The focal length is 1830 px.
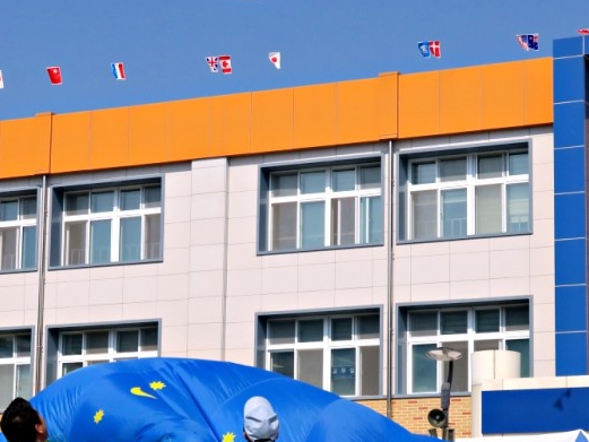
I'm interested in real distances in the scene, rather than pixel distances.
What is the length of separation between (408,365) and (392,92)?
20.0ft

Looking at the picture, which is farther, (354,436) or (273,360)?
(273,360)

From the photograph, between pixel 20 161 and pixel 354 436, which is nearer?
pixel 354 436

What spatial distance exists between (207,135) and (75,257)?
4.56m

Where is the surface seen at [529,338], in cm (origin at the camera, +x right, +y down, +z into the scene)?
(496, 248, 3882)

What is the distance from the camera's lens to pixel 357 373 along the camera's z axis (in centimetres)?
4062

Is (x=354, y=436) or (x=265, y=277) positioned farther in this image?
(x=265, y=277)

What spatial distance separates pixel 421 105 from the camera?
40588 millimetres

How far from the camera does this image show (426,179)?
4092cm

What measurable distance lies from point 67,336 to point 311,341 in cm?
627

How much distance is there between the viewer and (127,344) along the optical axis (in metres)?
42.8

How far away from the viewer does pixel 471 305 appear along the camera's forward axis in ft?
131

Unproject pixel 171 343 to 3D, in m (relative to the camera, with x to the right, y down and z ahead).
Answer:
(-2.81, 2.78, 41.63)

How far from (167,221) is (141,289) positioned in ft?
5.64

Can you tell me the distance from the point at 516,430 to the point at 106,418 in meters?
23.9

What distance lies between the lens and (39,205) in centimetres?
4392

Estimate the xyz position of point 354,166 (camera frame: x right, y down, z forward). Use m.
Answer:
(1.35, -1.22, 41.55)

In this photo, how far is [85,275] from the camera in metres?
43.2

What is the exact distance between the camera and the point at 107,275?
4294 cm

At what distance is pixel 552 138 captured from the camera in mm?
39134

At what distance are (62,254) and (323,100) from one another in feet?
24.8
